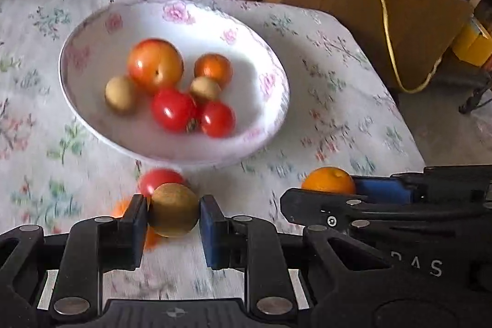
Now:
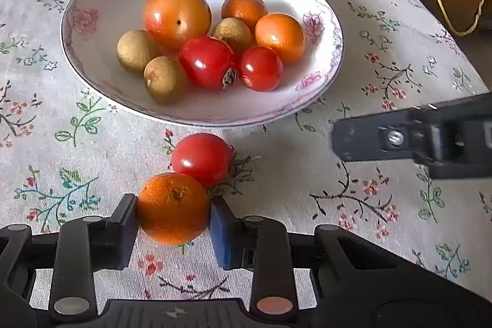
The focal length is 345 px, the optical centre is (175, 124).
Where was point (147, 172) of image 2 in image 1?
[119, 192]
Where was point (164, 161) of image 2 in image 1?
[133, 185]
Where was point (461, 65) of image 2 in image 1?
[396, 125]
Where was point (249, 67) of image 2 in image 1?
[207, 120]
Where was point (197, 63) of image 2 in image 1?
[167, 112]
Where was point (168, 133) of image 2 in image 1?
[138, 163]
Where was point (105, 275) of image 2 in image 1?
hidden
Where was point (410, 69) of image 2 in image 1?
[346, 126]
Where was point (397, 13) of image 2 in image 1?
[346, 73]
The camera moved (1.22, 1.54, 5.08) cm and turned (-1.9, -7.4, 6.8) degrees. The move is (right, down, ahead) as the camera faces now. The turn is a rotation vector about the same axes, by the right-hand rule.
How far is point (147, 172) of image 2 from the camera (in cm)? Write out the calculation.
Match in image 1: (119, 192)
Lens distortion: small
Without the rotation = (119, 192) rotated by (1.9, 7.4, -6.8) degrees = (172, 183)
Disparity in x = 172 - 147 = 25 px
Pixels from centre = 172 - 175 = -3 px
Depth = (focal length * move right - pixels from centre * move ahead) / disparity = (345 * 1.22 - (-3) * 5.08) / 25 = (420.9 - (-15.24)) / 25 = 436.14 / 25 = 17.4 cm
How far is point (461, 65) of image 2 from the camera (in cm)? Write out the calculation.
Match in image 1: (396, 125)
Lens distortion: too large to triangulate
Depth: about 22.7 cm
